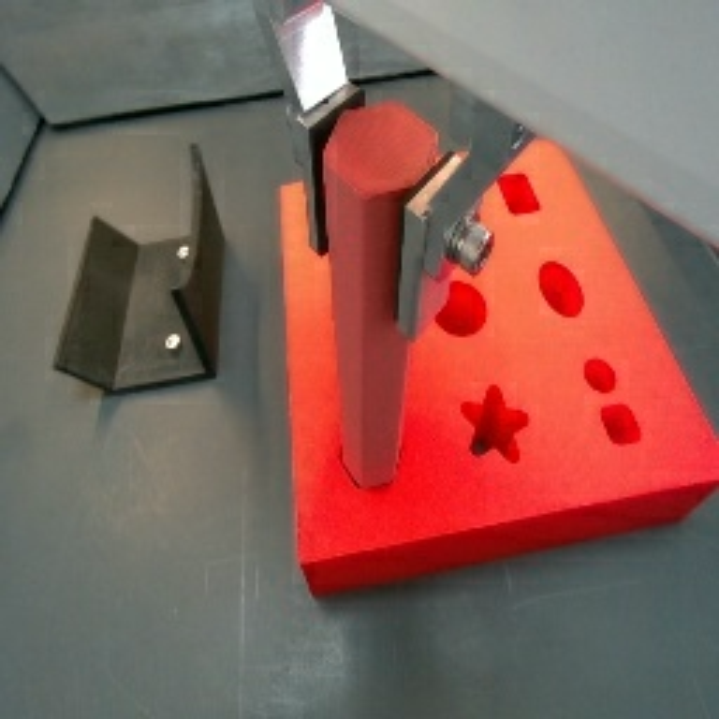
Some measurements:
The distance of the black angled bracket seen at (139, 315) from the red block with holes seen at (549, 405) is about 30.5 cm.
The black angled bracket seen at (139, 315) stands 6.7 cm high.
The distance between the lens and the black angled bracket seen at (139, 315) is 35.1 cm.
